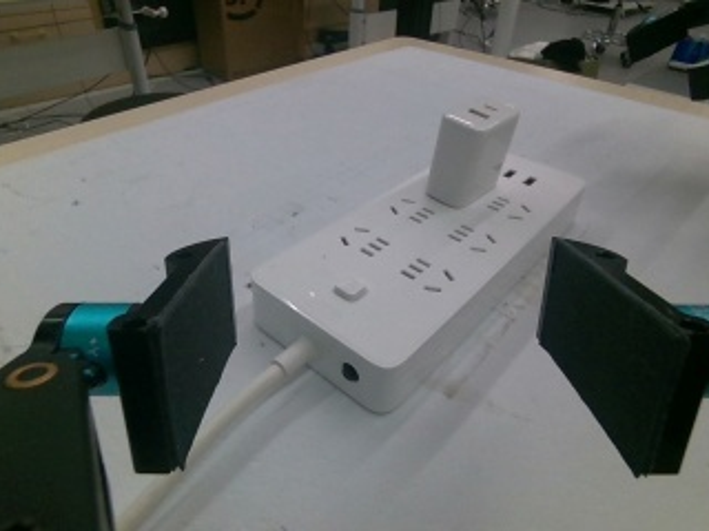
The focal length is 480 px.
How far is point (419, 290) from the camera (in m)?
0.22
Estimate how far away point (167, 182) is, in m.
0.35
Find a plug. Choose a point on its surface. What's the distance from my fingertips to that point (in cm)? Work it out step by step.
Where the fingertips would meet: pixel (386, 297), depth ≈ 11.4 cm
Plug: pixel (477, 129), depth ≈ 24.9 cm
Forward = object depth - fingertip depth = 24.9 - 11.4 = 13.5 cm
Right of the fingertips ≈ 5.9 cm
Down from the fingertips ≈ -7.8 cm
Total distance = √(forward² + right² + down²) = √(13.5² + 5.9² + (-7.8)²) = 16.7 cm
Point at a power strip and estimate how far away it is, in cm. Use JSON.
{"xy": [386, 288], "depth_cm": 22.1}
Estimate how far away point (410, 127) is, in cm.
44.9
